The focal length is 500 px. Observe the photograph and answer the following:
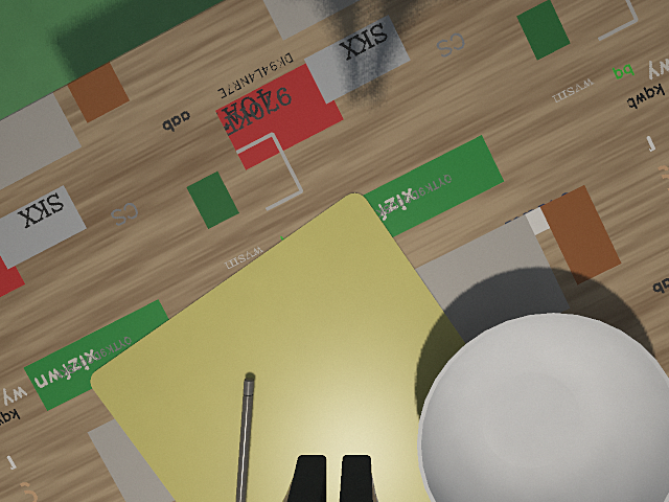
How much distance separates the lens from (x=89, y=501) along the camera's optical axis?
1.391 ft

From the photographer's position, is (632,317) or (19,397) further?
(19,397)

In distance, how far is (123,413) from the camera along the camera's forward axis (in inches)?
16.35

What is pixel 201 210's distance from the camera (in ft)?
1.31

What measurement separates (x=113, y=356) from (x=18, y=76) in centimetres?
111.7

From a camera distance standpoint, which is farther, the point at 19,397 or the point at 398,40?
the point at 19,397

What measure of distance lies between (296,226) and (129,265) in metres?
0.14

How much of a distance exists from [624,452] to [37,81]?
1.38 meters

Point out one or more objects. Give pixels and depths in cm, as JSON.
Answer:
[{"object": "bowl", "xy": [551, 417], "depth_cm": 38.9}, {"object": "pen", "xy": [245, 439], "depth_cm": 40.2}]

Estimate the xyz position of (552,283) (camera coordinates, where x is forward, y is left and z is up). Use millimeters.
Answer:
(386, -173, -26)

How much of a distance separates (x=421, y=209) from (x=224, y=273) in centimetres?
16.5

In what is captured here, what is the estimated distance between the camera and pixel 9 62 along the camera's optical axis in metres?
1.23

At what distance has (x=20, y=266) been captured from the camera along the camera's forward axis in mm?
413

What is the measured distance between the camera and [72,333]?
0.41m

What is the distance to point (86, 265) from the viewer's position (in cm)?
41.0

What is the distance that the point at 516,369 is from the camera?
387 mm

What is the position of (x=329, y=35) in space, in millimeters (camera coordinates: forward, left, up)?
(384, 3, 166)
